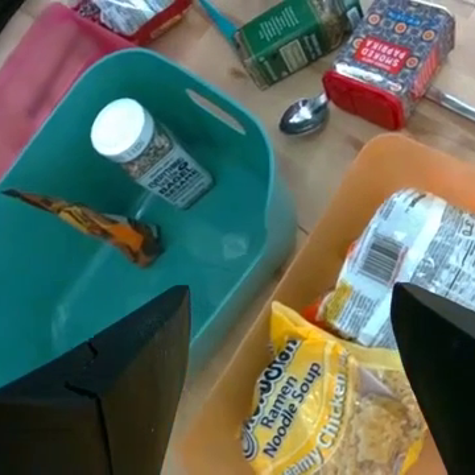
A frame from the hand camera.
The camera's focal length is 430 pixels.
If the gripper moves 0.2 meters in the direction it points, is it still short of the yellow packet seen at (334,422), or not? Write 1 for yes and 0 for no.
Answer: 0
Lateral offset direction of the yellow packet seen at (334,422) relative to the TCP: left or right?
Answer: In this image, the yellow packet seen at (334,422) sits on the gripper's right.
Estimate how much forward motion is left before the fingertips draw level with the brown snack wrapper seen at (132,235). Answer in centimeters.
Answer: Looking down the gripper's axis, the fingertips are behind the brown snack wrapper seen at (132,235) by 22.0 centimeters.
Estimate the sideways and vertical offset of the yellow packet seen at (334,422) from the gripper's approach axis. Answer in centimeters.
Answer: In the gripper's frame, pointing the fingers straight at the yellow packet seen at (334,422) calls for a shift of 3.4 centimeters right and 14.2 centimeters down.
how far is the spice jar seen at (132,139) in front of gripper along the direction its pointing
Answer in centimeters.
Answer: Only counting the approach direction, the spice jar seen at (132,139) is forward of the fingertip plane by 19.9 centimeters.
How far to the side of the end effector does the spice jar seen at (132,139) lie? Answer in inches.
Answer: The off-center distance of the spice jar seen at (132,139) from the gripper centerline is 3.8 inches left.
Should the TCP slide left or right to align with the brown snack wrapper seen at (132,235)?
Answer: Relative to my fingers, the brown snack wrapper seen at (132,235) is on my left.
